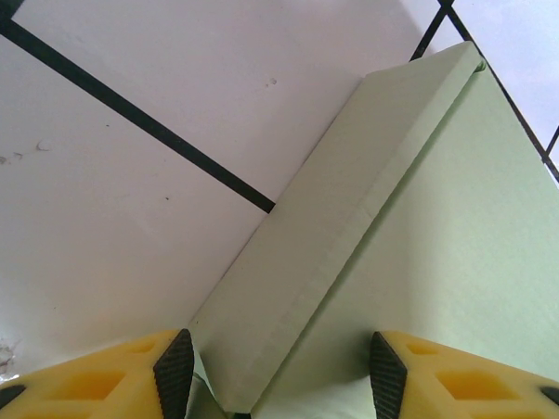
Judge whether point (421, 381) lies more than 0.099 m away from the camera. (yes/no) No
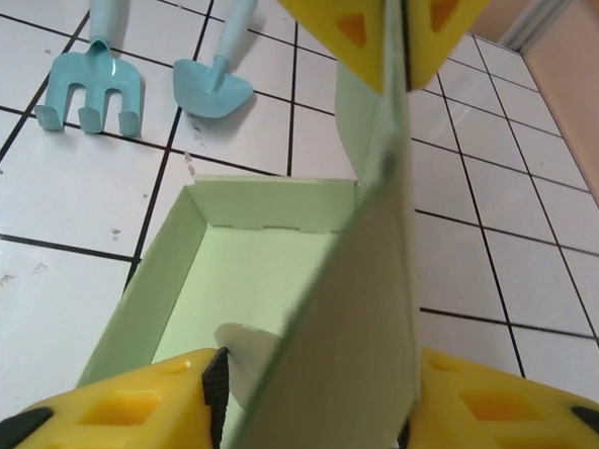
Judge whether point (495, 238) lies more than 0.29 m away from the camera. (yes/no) Yes
